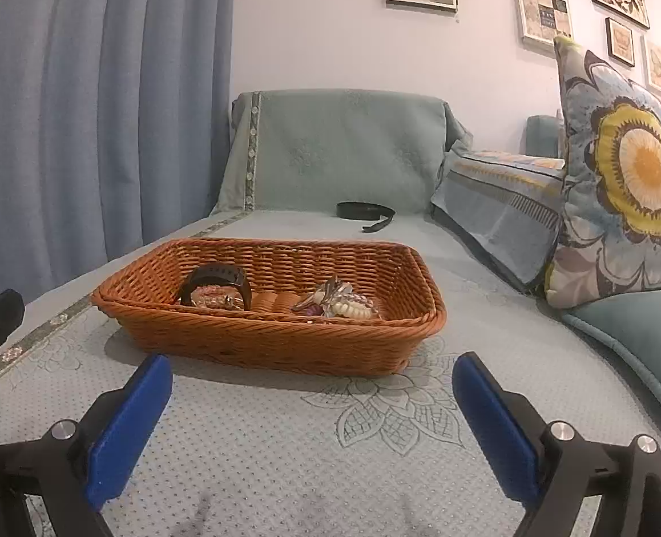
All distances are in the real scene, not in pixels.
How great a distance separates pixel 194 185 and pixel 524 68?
4.713ft

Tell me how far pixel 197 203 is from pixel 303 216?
0.400 meters

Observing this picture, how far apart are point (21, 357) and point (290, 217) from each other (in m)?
0.842

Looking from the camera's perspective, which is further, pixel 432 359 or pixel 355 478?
pixel 432 359

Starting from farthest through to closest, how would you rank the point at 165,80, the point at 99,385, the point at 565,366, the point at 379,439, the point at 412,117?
the point at 412,117 > the point at 165,80 > the point at 565,366 > the point at 99,385 > the point at 379,439

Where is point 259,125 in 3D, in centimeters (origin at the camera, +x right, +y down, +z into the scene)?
(-25.5, -51.8, 118.5)

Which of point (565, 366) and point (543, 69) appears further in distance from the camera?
point (543, 69)

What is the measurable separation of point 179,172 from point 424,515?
1084mm

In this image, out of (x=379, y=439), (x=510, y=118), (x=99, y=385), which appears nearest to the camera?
(x=379, y=439)

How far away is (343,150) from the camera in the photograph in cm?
117.0

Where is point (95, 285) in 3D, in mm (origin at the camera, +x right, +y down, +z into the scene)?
(-349, 26, 438)

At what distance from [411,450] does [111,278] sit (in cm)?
28.7

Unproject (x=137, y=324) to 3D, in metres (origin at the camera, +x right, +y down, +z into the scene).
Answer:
(-0.158, 0.047, 0.255)

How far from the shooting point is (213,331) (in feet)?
0.817

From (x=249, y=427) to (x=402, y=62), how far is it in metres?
1.412

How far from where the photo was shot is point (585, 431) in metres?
0.200

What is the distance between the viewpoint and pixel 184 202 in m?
1.039

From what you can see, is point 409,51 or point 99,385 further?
point 409,51

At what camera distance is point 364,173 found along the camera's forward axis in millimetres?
1169

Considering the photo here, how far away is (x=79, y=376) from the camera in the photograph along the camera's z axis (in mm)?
232

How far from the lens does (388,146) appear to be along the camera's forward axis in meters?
1.160

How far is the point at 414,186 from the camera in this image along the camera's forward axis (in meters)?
1.157

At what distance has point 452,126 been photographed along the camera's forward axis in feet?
3.899
